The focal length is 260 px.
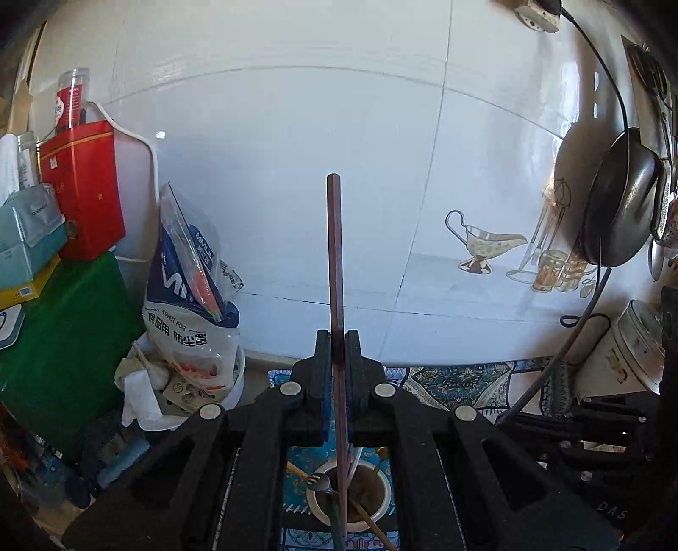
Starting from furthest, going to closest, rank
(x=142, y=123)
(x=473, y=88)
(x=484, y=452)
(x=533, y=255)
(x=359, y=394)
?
(x=533, y=255)
(x=142, y=123)
(x=473, y=88)
(x=359, y=394)
(x=484, y=452)

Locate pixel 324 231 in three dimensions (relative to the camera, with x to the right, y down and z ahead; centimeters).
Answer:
(-1.7, -4.9, 29.9)

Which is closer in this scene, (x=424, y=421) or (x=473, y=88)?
(x=424, y=421)

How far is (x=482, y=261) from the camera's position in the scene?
1.012 feet

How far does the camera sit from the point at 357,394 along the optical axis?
0.076 metres

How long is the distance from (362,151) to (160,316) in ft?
0.969

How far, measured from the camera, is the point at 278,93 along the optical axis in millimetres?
216

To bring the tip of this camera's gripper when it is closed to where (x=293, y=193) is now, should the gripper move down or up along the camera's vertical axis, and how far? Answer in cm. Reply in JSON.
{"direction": "up", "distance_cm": 12.3}

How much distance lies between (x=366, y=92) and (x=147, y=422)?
1.455 ft

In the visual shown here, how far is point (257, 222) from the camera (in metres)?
0.297

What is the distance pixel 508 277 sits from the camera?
31.9 cm

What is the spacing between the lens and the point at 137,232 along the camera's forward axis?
30.3cm

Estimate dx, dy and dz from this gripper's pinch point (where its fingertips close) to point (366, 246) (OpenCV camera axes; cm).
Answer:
(3.3, -6.6, 17.8)

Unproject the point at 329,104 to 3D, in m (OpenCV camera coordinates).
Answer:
(-0.010, -0.169, 0.223)

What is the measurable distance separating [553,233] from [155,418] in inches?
22.96

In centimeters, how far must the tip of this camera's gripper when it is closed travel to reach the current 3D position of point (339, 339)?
1.6

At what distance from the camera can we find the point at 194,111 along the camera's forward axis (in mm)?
221

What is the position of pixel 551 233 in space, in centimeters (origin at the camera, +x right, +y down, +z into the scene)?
(30.0, -5.6, 27.6)

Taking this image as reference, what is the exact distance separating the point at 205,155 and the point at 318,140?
13.4 cm

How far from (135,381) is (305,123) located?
36.5 centimetres

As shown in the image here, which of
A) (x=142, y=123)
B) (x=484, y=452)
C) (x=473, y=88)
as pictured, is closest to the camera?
(x=484, y=452)

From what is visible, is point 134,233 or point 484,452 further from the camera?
point 134,233

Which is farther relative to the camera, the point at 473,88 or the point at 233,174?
the point at 233,174

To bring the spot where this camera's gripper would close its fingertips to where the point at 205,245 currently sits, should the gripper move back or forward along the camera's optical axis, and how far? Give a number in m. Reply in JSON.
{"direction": "forward", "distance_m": 0.101}

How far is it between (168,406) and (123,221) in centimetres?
28.7

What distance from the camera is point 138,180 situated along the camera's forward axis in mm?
263

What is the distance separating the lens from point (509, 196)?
0.848ft
